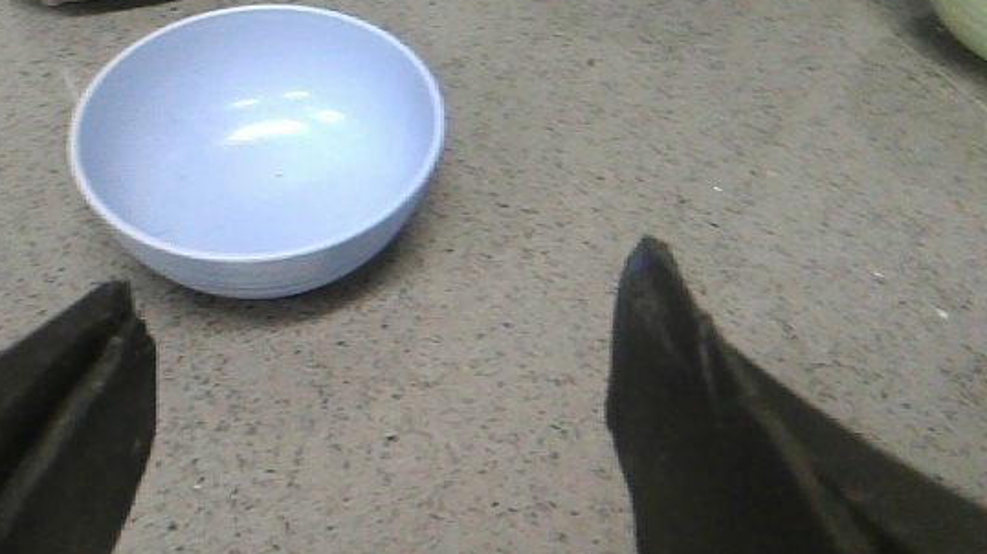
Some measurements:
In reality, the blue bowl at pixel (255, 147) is 13 centimeters wide.
